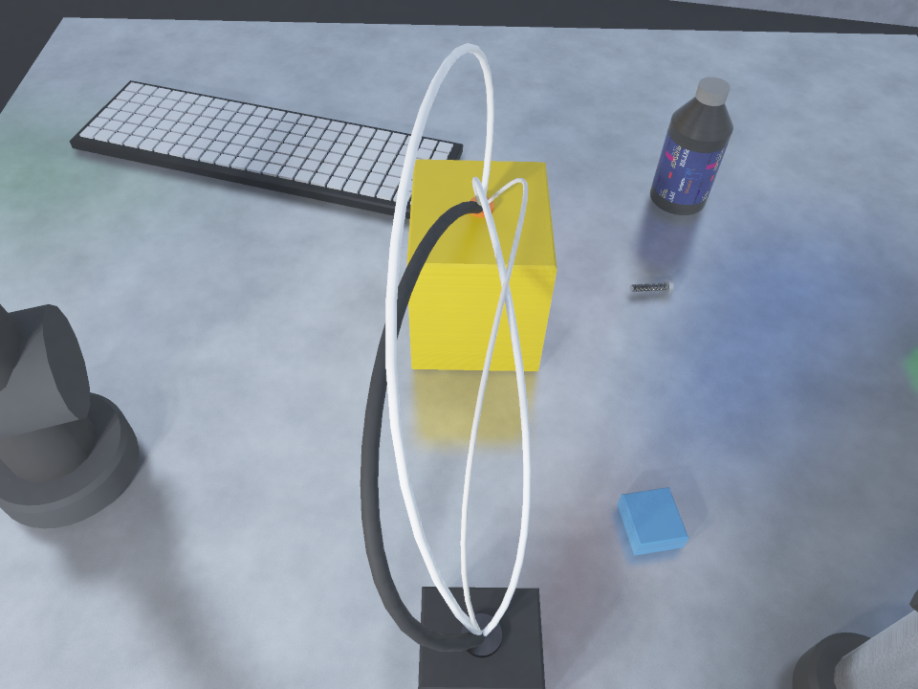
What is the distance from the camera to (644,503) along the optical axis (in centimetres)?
56.3

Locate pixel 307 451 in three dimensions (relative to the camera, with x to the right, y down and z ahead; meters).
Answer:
(-0.126, 0.089, 0.608)

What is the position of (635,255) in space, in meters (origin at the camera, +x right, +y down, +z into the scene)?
(0.184, -0.092, 0.760)

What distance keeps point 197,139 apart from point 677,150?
0.535 metres

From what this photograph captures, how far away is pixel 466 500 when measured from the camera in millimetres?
373

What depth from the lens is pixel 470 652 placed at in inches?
17.80

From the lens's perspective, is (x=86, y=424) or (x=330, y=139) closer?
(x=86, y=424)

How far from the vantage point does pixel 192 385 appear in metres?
0.646

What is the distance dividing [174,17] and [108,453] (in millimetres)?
2407

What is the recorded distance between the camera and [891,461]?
0.614 meters

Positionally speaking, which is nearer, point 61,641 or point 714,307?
point 61,641

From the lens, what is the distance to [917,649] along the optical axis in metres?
0.390

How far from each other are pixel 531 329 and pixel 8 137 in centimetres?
68.1

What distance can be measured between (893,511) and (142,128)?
85.5cm

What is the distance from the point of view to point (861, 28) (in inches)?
101.52

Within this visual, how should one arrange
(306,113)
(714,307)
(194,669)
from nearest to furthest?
(194,669) → (714,307) → (306,113)

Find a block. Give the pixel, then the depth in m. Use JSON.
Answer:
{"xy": [652, 521], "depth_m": 0.554}

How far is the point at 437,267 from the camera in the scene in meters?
0.557

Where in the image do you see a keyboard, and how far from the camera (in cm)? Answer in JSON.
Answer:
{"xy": [257, 145], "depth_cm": 83.2}
